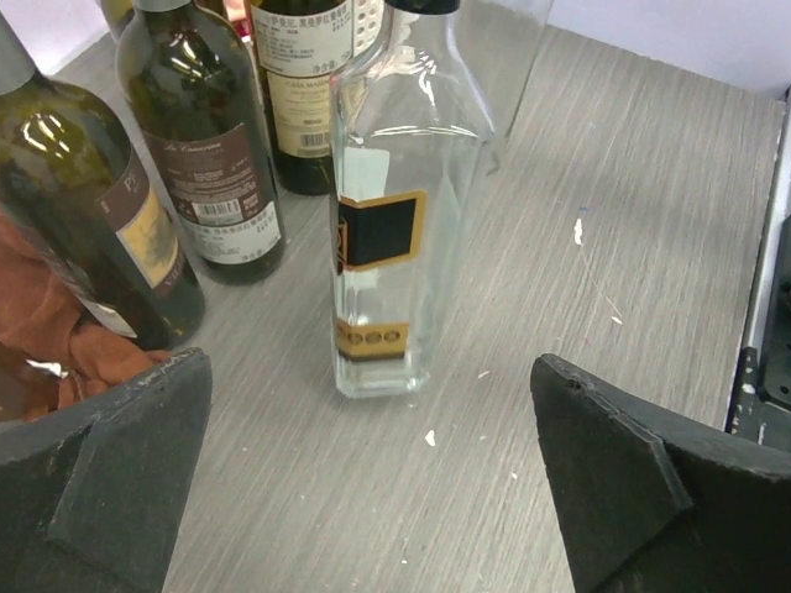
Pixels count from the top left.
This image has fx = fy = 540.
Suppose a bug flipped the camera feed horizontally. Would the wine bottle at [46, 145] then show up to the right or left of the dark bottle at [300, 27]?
Right.
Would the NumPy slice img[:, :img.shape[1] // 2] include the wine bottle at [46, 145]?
Yes.
